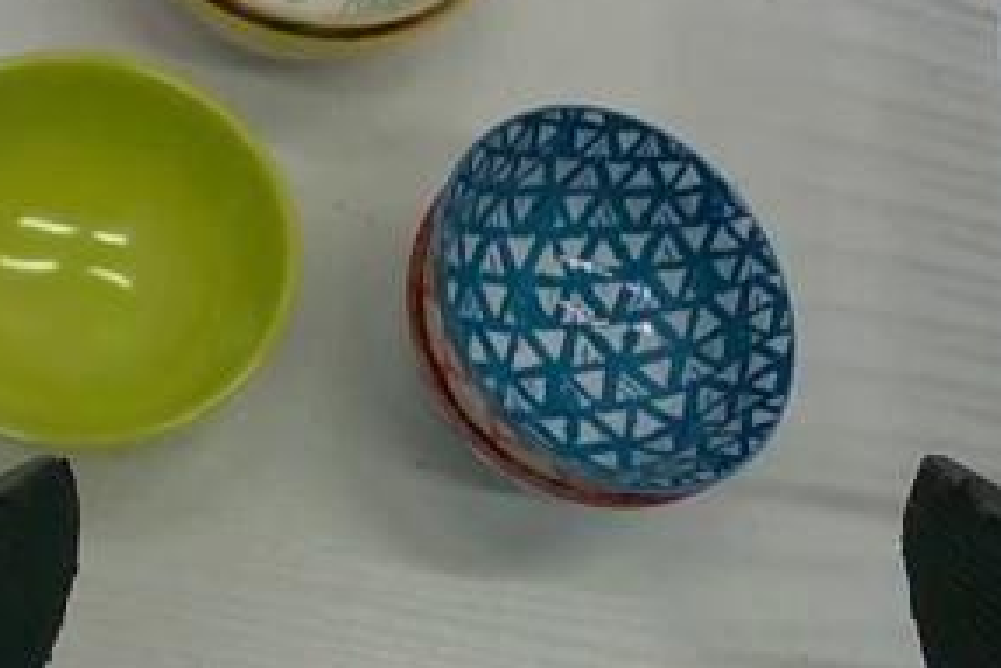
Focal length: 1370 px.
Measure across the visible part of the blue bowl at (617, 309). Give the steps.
Physical size ≈ 11.7 cm
Edge pixels: (470, 153), (762, 445)
Size in the image = √((762 − 470)² + (445 − 153)²) = 413 px
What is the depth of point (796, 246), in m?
0.497
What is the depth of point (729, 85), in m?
0.514
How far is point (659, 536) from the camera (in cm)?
43.6
